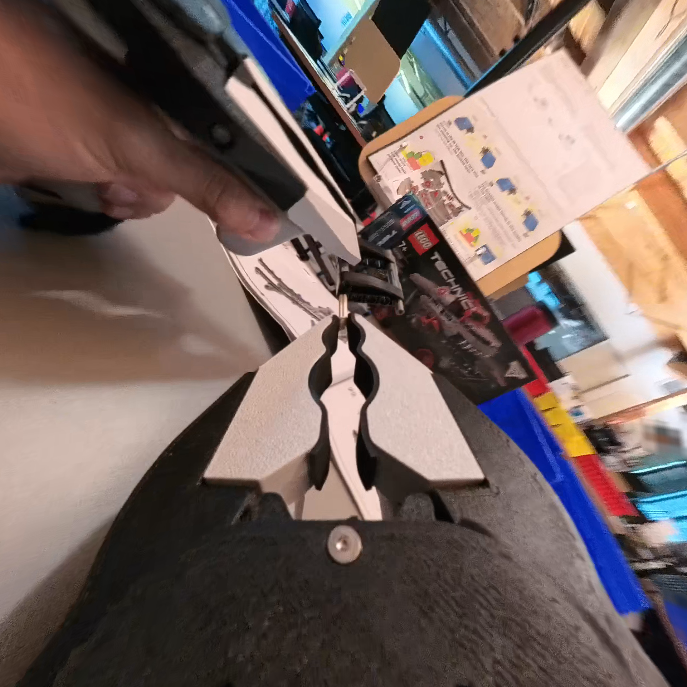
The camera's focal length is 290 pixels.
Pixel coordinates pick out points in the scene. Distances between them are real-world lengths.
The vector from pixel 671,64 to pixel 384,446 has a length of 3718 millimeters.
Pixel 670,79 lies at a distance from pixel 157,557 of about 3843 millimeters.
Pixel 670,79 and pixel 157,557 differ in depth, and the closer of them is pixel 157,557.
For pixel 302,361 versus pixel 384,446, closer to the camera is pixel 384,446.
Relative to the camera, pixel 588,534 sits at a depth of 448 millimeters.
